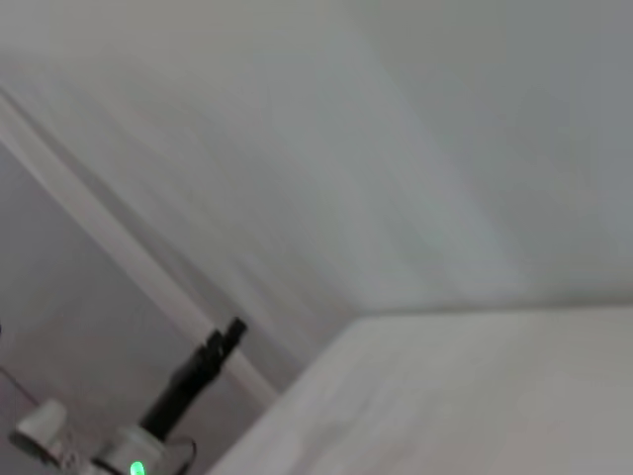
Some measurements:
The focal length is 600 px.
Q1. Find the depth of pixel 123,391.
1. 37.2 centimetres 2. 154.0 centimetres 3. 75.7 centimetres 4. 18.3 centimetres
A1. 2

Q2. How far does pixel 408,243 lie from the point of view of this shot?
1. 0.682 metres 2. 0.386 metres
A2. 1

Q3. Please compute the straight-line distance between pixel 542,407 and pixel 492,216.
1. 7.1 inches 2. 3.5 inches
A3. 1

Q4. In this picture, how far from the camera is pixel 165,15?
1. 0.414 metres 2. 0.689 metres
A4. 2

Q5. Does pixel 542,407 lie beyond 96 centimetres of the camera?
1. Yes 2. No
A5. 2

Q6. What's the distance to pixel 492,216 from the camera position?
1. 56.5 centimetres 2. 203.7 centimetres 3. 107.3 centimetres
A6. 1

